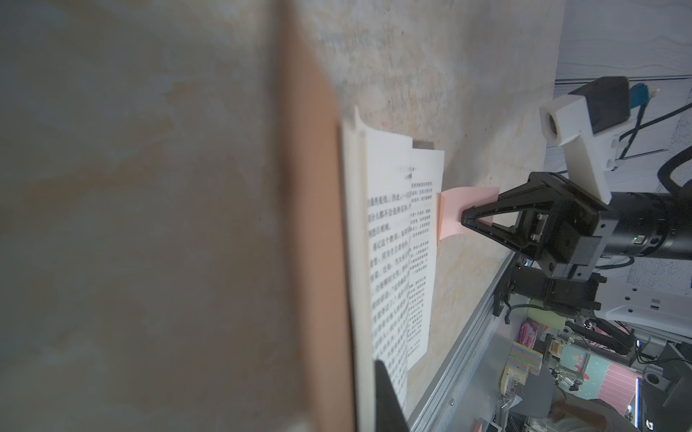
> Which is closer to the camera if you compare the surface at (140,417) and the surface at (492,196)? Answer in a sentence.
In this photo, of the surface at (140,417) and the surface at (492,196), the one closer to the camera is the surface at (140,417).
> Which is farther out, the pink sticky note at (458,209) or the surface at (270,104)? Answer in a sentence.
Looking at the pink sticky note at (458,209) and the surface at (270,104), the one further back is the pink sticky note at (458,209).
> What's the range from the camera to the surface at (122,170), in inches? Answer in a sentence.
The z-distance from the camera to the surface at (122,170) is 3.3 inches.
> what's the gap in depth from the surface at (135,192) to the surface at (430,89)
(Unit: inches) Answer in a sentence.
Taking the surface at (135,192) as the reference, the surface at (430,89) is farther away by 4.6 inches.
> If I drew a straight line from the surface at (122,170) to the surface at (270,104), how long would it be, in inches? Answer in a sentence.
Measured point to point, the surface at (122,170) and the surface at (270,104) are 2.5 inches apart.
